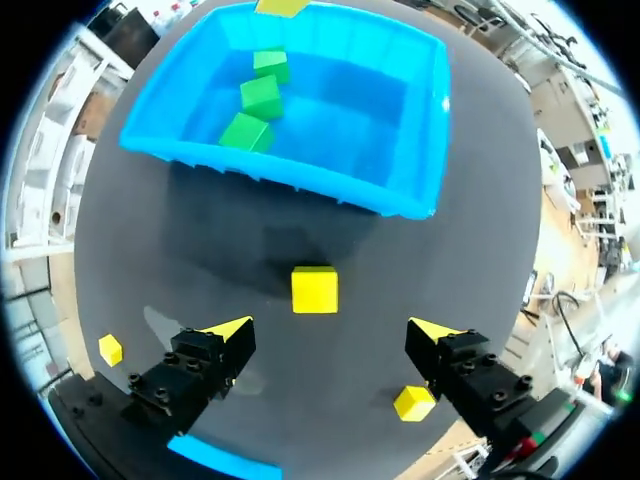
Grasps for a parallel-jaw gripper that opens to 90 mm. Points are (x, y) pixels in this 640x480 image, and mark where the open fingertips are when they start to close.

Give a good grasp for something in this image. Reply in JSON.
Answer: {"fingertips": [[282, 284], [345, 284]]}

